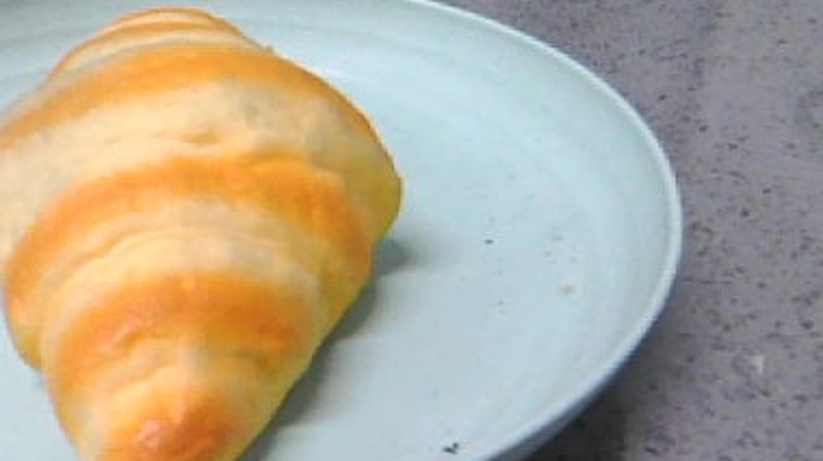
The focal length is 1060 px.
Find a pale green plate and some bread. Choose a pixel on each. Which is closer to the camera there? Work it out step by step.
Pale green plate: pixel (555, 247), depth ~ 22.8 cm
Bread: pixel (176, 247), depth ~ 17.6 cm
Comparison: 17.6 < 22.8
Closer: bread
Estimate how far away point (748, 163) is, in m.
0.267
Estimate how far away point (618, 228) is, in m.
0.218
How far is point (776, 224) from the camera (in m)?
0.245
